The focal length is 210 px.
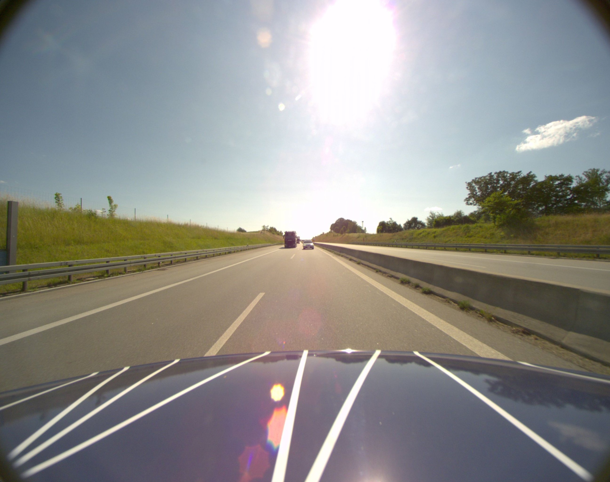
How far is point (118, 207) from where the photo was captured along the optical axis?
19223 mm

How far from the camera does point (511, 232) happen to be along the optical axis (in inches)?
872

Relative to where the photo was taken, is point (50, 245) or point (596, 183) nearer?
point (50, 245)

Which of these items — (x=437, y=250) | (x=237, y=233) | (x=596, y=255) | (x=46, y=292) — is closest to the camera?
(x=46, y=292)

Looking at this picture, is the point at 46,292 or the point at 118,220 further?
the point at 118,220

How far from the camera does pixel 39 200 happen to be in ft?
44.3

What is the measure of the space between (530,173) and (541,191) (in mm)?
7808

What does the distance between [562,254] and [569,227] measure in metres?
6.91

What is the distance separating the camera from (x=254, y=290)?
7.44m

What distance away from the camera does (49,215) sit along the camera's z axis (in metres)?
13.2

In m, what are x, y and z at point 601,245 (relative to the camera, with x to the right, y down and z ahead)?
(20.44, 0.16, 14.84)

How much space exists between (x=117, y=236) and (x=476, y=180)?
9638 cm

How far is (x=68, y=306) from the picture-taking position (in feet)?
20.3

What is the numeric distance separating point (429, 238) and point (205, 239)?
35.7m

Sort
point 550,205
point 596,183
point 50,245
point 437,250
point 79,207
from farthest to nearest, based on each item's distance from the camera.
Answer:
point 550,205 → point 596,183 → point 437,250 → point 79,207 → point 50,245

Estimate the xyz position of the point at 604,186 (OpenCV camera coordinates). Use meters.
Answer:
(79.57, -15.04, 57.14)

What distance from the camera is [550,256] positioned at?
15.7 metres

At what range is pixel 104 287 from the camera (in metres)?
8.74

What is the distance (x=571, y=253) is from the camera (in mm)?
14490

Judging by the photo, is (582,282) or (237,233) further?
(237,233)

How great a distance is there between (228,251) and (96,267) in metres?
15.8

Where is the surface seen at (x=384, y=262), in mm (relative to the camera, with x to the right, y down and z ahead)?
(3601, 880, 9845)

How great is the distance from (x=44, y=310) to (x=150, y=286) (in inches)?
118
